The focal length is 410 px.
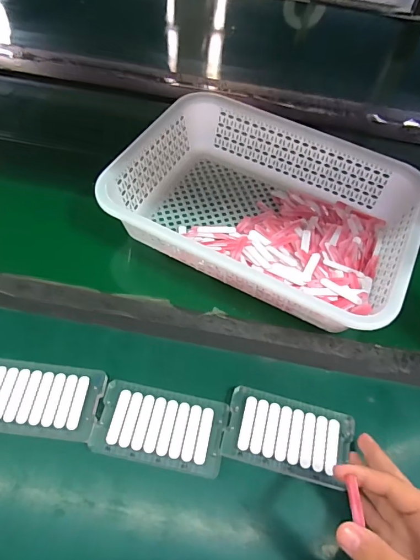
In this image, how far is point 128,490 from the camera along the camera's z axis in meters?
0.37

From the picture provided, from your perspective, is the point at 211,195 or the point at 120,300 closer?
the point at 120,300

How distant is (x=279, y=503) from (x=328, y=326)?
0.632 feet

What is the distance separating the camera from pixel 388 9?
100.0 centimetres

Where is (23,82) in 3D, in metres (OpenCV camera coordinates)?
(-0.341, -0.361, 0.744)

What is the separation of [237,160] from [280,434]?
0.41 metres

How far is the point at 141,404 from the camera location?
15.74 inches

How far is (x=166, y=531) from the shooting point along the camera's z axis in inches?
13.69

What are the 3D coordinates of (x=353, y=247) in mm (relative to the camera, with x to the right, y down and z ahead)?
(182, -42, 518)

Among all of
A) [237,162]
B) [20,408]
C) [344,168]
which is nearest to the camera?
[20,408]

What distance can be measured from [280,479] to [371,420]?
11.7 centimetres

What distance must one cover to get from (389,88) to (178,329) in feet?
3.54

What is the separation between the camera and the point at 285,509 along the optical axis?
0.37m

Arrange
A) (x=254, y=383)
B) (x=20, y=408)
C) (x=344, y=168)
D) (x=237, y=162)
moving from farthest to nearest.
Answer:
(x=237, y=162), (x=344, y=168), (x=254, y=383), (x=20, y=408)

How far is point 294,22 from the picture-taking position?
169.4 centimetres

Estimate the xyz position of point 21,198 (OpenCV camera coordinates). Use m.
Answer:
(-0.304, -0.131, 0.656)

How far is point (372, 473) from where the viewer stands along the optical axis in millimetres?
321

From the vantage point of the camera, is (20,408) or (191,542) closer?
(191,542)

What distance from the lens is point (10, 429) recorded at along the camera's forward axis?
0.38 meters

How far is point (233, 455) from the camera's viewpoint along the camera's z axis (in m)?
0.38

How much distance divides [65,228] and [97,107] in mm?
223

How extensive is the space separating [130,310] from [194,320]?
74 mm

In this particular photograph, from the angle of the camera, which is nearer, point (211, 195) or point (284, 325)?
point (284, 325)
